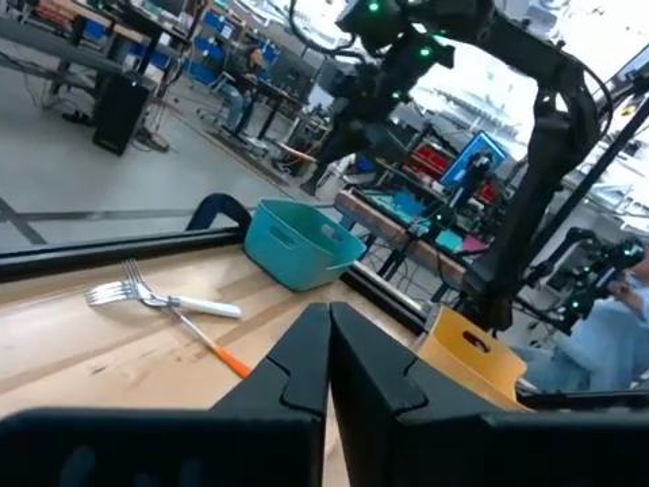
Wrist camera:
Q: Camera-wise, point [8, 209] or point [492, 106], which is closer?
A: Going with point [8, 209].
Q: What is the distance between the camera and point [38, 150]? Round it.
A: Depth: 9 feet.
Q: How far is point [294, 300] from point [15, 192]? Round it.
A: About 7 feet, straight-line.
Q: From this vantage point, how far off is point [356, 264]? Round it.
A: It's about 3 feet away.
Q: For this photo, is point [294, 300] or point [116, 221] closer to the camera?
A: The closer one is point [294, 300].
